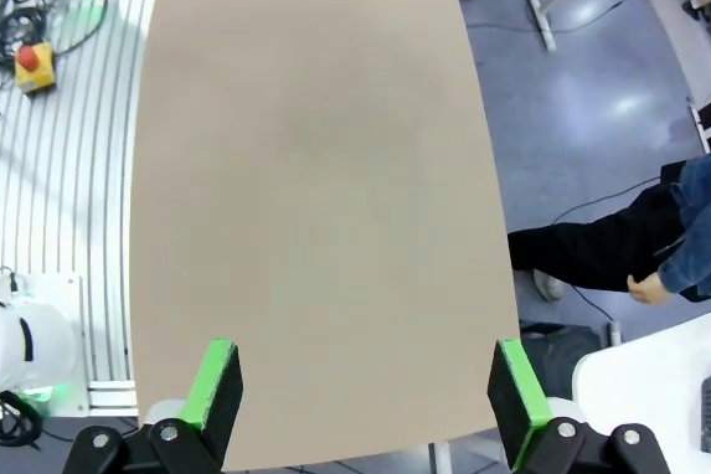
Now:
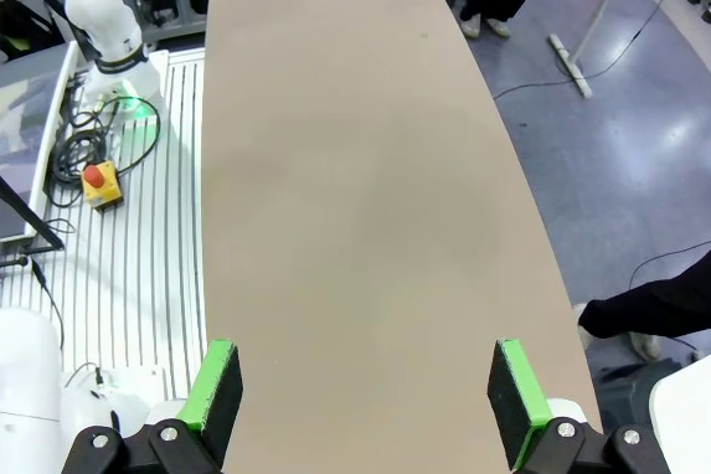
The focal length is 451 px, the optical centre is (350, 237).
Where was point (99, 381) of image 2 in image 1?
[14, 288]
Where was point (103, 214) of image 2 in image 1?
[33, 100]
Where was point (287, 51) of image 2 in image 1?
out of view
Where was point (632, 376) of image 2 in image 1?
[549, 336]
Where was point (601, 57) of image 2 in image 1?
[572, 15]
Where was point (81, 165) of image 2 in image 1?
[16, 45]
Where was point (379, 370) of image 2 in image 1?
[310, 304]
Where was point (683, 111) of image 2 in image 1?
[641, 86]
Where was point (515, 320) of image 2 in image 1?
[455, 270]
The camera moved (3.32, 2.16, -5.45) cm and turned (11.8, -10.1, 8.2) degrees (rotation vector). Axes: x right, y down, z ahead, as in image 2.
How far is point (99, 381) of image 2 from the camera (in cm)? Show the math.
Match in image 1: (14, 288)
Lens distortion: too large to triangulate
Estimated depth ≈ 68.8 cm
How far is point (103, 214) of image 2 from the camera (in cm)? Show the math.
Match in image 1: (33, 100)
Lens distortion: too large to triangulate
Estimated depth ≈ 88.1 cm
